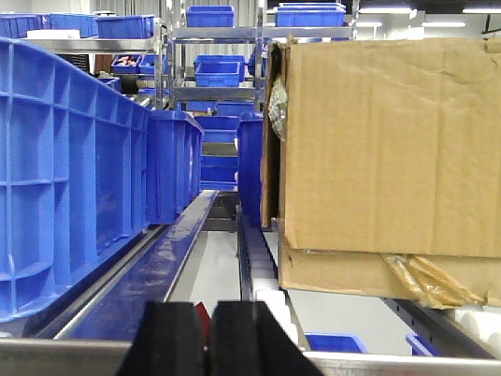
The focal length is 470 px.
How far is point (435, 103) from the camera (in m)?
0.33
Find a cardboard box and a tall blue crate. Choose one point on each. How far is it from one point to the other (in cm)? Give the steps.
Cardboard box: pixel (382, 140), depth: about 34.3 cm
Tall blue crate: pixel (9, 168), depth: about 26.7 cm
Offset across the image: about 24.3 cm
Depth offset = 34.3 - 26.7 = 7.6 cm
Total distance = sqrt(offset across the image^2 + depth offset^2) = sqrt(24.3^2 + 7.6^2) = 25.5 cm
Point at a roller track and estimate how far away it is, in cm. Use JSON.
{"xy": [265, 271], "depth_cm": 44.1}
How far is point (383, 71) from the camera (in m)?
0.34
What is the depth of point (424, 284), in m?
0.35
